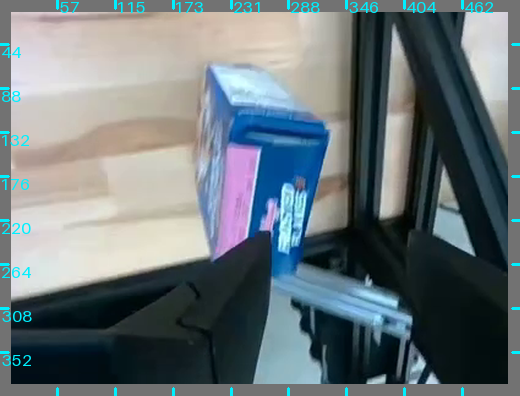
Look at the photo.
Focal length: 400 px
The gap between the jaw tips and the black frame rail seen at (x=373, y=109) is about 19.1cm.
